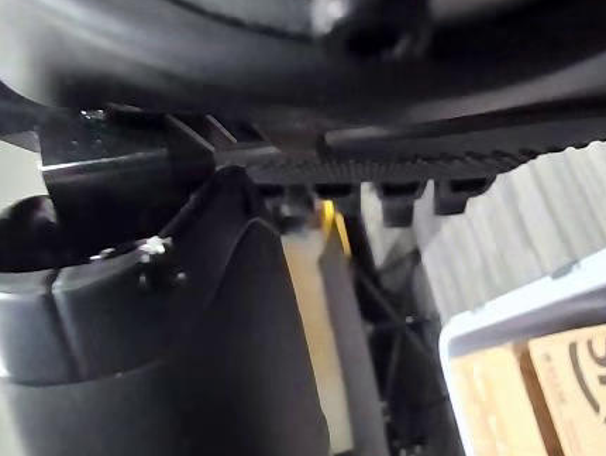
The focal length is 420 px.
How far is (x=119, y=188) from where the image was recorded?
6.6 cm

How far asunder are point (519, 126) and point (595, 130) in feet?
0.049

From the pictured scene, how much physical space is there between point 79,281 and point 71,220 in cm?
2.2

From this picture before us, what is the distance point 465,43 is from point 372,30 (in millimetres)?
14

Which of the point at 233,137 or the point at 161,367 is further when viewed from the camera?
the point at 233,137

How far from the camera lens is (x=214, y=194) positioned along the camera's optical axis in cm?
6.6

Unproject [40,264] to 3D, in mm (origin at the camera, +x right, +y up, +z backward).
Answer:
(-38, -5, -65)

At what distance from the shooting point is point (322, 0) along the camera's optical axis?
0.050 m

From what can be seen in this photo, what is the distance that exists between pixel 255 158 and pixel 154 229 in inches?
0.88

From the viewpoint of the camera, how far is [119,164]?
0.209 feet

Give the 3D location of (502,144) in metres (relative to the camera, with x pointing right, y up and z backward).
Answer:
(0.036, 0.015, -0.076)

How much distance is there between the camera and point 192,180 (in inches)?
2.70

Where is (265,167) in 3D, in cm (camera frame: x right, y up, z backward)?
(-0.7, 1.2, -8.4)

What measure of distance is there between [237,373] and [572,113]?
0.066 meters

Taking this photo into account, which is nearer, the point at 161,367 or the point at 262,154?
the point at 161,367

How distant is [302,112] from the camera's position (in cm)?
6.1

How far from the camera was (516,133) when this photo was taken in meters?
0.071

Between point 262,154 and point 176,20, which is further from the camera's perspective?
point 262,154

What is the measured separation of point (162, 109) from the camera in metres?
0.063

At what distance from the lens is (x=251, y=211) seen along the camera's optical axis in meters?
0.074
